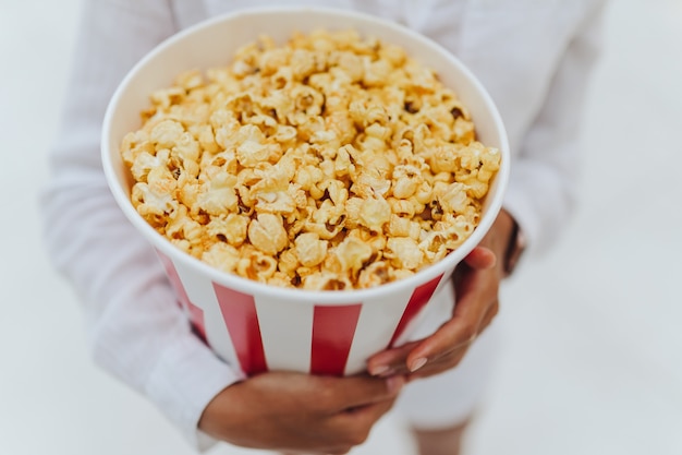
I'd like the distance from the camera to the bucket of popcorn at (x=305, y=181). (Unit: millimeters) Depth: 500 millimeters.
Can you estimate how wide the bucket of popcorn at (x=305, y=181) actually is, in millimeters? Just about 205 millimeters.
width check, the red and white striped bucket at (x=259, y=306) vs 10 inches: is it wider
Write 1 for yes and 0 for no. 0
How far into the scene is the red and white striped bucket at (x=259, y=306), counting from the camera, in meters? Looks like 0.500 meters.
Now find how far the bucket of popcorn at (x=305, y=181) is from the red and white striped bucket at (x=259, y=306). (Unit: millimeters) Straight line: 65 millimeters.
